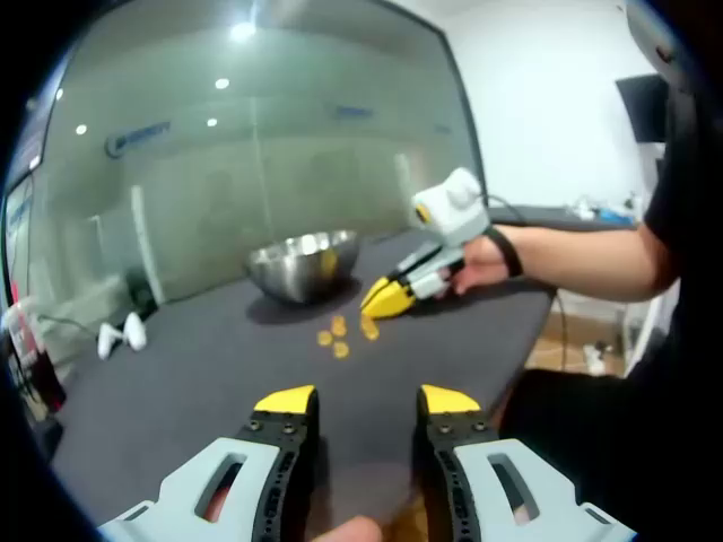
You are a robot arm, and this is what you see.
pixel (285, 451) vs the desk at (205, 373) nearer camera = pixel (285, 451)
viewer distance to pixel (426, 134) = 1078 millimeters
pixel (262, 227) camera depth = 704 millimeters
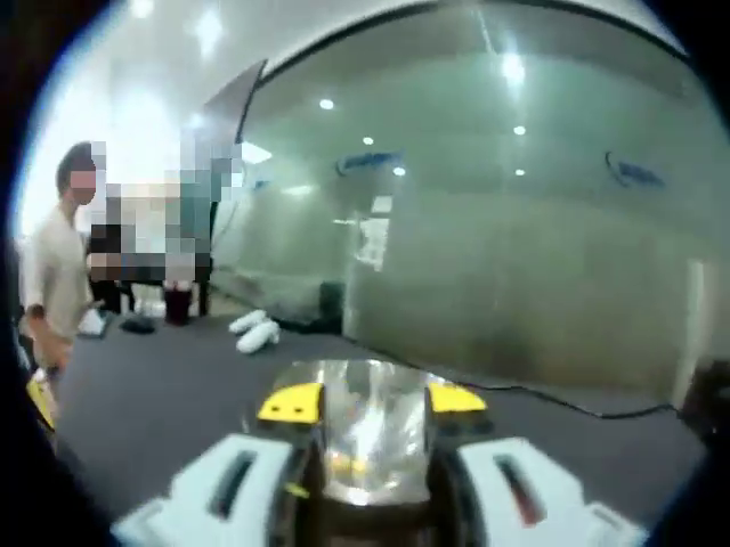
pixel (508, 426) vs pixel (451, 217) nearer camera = pixel (508, 426)
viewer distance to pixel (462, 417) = 73 millimeters
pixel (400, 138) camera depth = 631 millimeters
